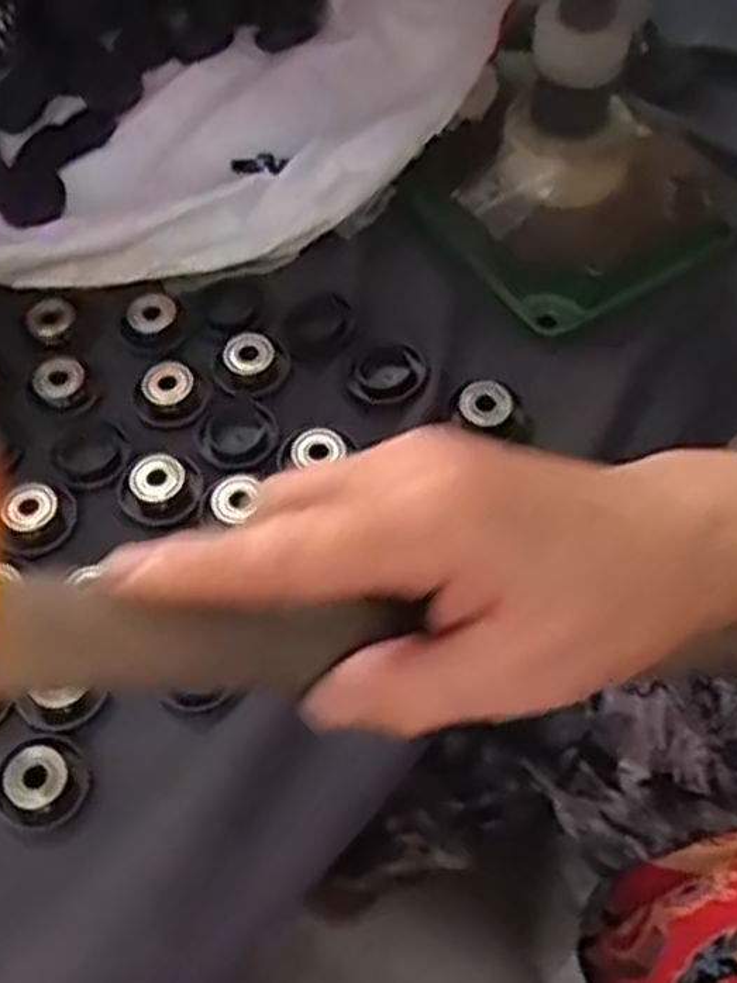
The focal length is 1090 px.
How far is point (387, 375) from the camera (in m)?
0.458
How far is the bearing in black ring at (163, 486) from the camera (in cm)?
43.7
